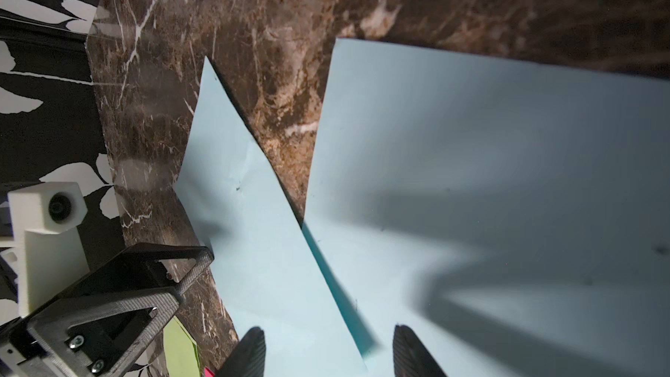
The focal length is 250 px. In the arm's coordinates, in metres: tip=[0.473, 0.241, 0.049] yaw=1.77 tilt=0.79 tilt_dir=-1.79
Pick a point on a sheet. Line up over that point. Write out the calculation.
Sheet: at (273, 290)
Going straight down, the gripper lands at: (371, 300)
Offset right in the picture ≈ -0.078 m
Offset up in the picture ≈ -0.025 m (as if seen from straight overhead; perspective puts the point's pixel above the landing spot)
Picture right, in the arm's axes = (cos(yaw), sin(yaw)) = (cos(1.77), sin(1.77)) = (-0.198, 0.980)
Picture up, in the arm's axes = (-sin(yaw), cos(yaw)) = (-0.980, -0.198)
Move = offset right * picture right + offset up * picture up = -0.078 * (-0.198, 0.980) + (-0.025) * (-0.980, -0.198) = (0.040, -0.071) m
Goal = tip + move = (0.473, 0.241) + (0.040, -0.071) = (0.513, 0.170) m
Distance to move = sqrt(0.040^2 + (-0.071)^2) = 0.081 m
Already lined up (within 0.02 m)? 0.081 >= 0.02, so no
